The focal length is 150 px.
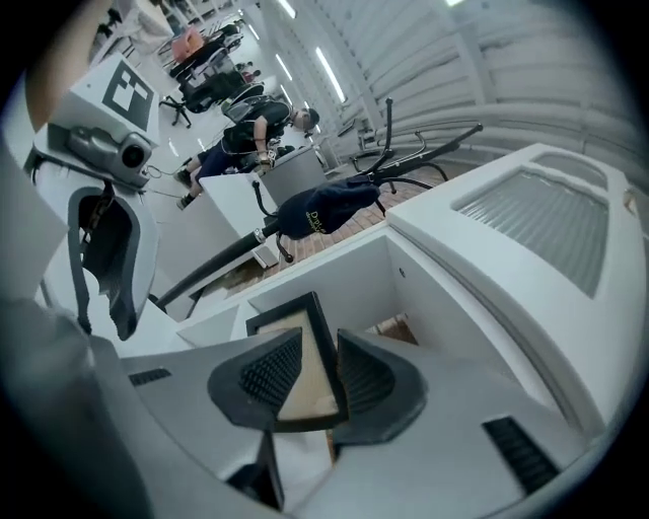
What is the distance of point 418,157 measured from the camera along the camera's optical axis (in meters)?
0.38

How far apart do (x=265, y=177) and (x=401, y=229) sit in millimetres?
2147

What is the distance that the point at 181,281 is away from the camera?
504 millimetres

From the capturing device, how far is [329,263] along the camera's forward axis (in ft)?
0.68

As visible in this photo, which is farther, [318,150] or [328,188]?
[318,150]

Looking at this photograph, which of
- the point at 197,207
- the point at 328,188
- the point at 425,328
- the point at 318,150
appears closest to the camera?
the point at 425,328

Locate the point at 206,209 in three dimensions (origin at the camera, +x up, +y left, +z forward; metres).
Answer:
(0.240, 0.602, 0.665)

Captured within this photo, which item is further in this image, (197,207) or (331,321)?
(197,207)

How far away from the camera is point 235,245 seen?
0.46m

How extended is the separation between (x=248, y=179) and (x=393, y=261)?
1481mm

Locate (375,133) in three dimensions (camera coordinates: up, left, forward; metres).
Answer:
(1.947, -0.841, 1.984)

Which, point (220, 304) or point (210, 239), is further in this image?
point (210, 239)

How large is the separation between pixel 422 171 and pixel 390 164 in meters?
1.07

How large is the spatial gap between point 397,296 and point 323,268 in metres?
0.17

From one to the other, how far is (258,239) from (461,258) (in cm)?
47.0

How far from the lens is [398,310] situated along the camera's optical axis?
1.011 ft

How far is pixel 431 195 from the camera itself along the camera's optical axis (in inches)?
7.25

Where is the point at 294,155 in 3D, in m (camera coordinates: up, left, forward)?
(1.332, 0.373, 1.811)

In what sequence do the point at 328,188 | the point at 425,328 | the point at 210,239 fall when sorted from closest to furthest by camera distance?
the point at 425,328 < the point at 328,188 < the point at 210,239

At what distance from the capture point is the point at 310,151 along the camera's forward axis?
1.83 m

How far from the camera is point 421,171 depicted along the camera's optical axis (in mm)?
1114

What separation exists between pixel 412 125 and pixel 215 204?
2.03 m

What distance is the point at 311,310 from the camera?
0.577 ft
